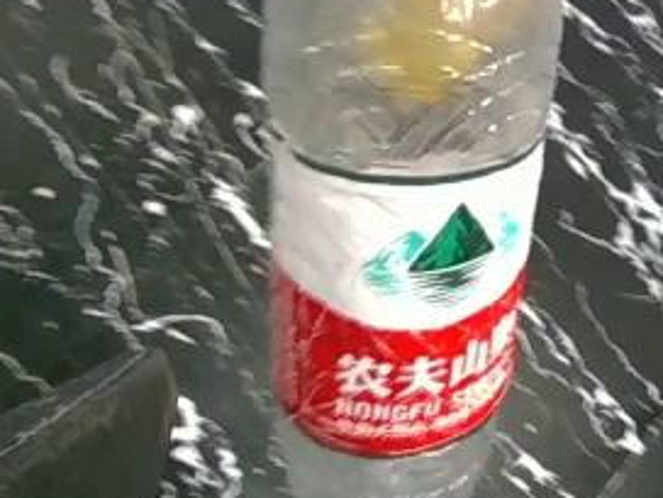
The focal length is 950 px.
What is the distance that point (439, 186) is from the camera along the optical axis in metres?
0.193

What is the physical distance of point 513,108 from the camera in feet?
0.632

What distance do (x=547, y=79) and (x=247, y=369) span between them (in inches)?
10.86

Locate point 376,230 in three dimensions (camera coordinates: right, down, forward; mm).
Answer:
(10, -4, 199)

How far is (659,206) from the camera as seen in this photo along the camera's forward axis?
594 millimetres

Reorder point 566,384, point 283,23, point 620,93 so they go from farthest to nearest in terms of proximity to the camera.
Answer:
1. point 620,93
2. point 566,384
3. point 283,23

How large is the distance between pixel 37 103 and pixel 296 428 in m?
0.278

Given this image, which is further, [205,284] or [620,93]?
[620,93]

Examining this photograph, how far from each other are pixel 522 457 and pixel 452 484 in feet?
0.771

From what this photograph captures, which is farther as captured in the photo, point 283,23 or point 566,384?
point 566,384

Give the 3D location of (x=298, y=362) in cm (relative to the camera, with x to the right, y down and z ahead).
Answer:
(-0.7, 2.7, 23.2)

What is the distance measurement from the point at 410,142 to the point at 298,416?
3.39 inches

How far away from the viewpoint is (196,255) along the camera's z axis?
1.514 feet

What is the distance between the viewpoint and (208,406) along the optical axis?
0.432 metres

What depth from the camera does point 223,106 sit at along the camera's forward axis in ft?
1.652

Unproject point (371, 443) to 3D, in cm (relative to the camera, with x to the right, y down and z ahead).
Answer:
(1.0, 4.8, 23.6)

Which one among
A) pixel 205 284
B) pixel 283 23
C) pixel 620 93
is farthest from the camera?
pixel 620 93

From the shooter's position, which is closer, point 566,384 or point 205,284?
point 205,284

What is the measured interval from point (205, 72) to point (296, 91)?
327 millimetres

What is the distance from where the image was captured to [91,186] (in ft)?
1.501

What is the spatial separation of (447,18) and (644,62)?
0.519 metres

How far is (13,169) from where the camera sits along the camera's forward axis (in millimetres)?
447

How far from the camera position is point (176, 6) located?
51.9 centimetres
